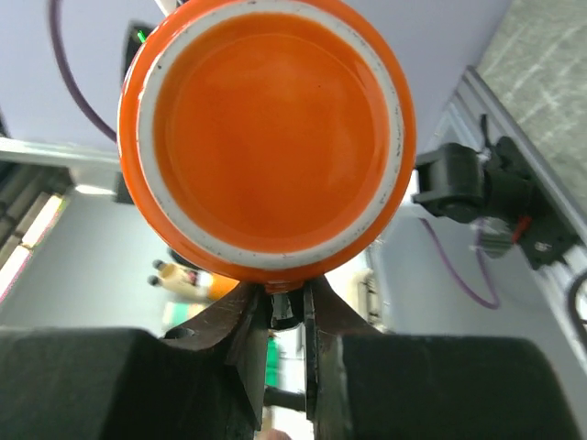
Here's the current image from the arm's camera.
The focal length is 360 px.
Less than 5.4 inches between the lens and the spot at pixel <245, 56>? Answer: Yes.
Where along the depth axis is the spot at pixel <32, 266>, counting from the camera in inches? Roughly is fine. Number only. Answer: 103
Hey, which is nearer the camera, the spot at pixel <63, 111> or the spot at pixel <257, 244>? Answer: spot at pixel <257, 244>
The spot at pixel <43, 248> — depth in inches? Roughly is fine. Number only. Answer: 107
